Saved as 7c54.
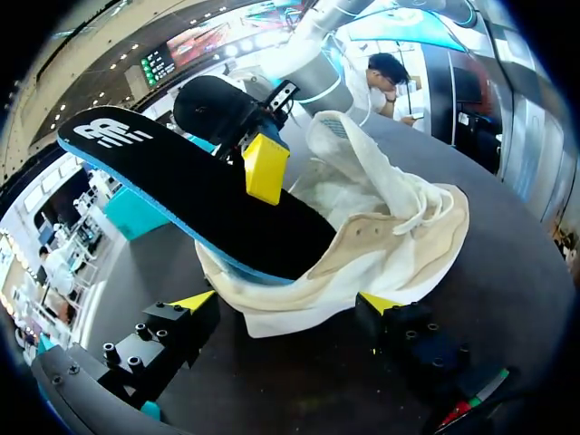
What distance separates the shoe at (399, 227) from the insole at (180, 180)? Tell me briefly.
About 13.6cm apart.
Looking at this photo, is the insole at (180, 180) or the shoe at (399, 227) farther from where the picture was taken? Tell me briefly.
It would be the shoe.
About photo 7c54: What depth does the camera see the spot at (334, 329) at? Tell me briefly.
15.8cm, roughly.
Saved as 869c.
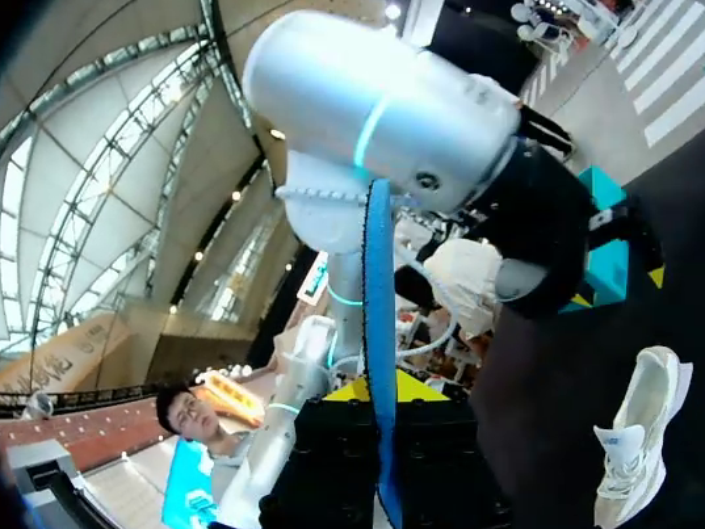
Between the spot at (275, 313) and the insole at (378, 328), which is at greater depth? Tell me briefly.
It's the spot at (275, 313).
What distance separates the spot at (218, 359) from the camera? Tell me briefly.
Maybe 627.5cm.
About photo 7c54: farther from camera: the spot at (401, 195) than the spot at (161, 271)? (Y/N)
N.
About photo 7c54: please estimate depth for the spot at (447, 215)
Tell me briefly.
The camera is 12.1cm from the spot at (447, 215).
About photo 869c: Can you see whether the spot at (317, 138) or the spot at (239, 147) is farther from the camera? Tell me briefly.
The spot at (239, 147) is farther.
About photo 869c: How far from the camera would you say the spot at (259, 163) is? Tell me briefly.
Estimated at 634.7cm.
